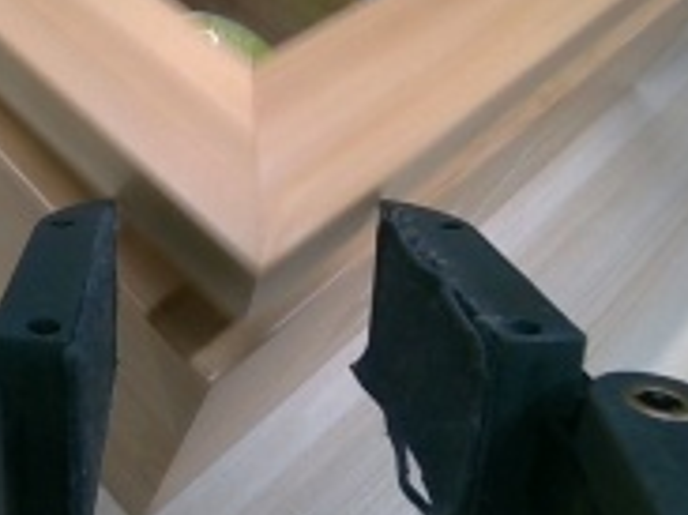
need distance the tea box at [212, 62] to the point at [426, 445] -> 50mm
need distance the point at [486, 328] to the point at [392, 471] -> 123mm
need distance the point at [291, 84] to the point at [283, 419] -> 110mm
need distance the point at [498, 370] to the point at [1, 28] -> 68mm
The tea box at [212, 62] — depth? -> 96mm
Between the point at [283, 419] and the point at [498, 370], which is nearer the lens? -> The point at [498, 370]
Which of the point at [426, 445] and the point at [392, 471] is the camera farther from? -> The point at [392, 471]
